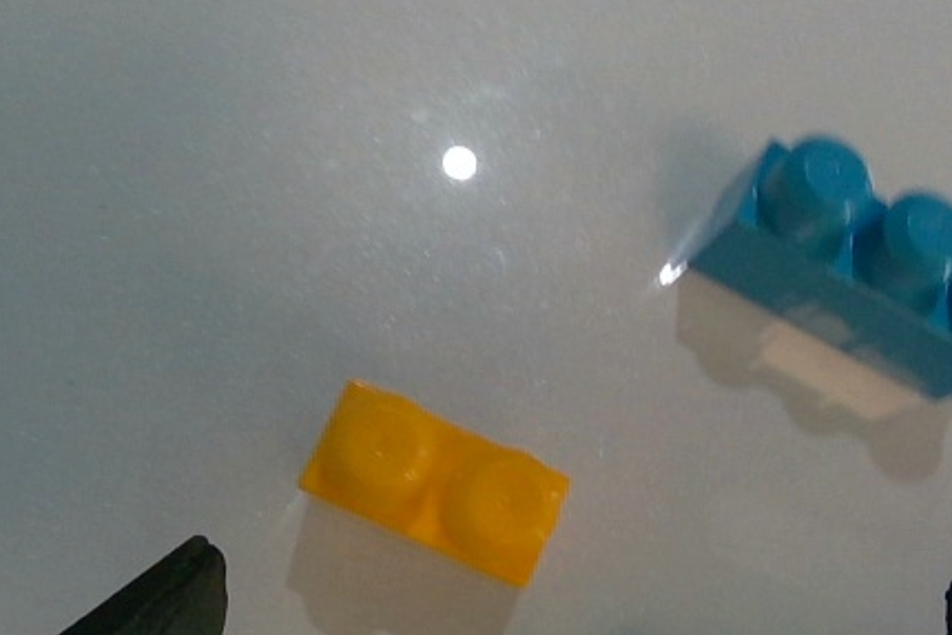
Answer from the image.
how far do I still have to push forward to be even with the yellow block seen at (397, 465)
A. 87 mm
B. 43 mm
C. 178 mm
A.
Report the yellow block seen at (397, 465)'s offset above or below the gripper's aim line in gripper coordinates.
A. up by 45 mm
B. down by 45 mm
B.
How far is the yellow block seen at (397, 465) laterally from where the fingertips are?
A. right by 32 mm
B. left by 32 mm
B.
